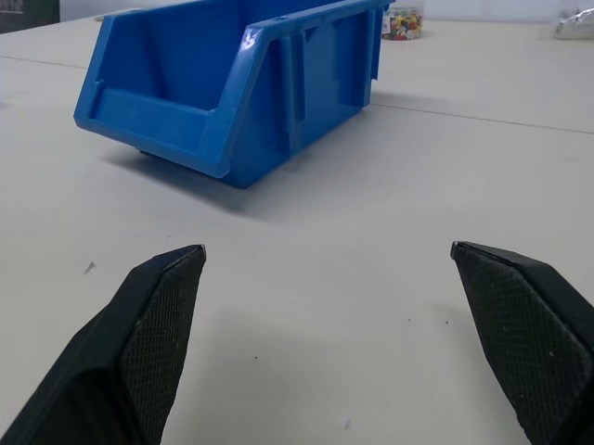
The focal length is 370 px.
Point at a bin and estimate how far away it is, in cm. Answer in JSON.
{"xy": [231, 102], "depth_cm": 16.0}
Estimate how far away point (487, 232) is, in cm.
15.6
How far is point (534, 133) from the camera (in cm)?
23.7
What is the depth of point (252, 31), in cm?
16.1
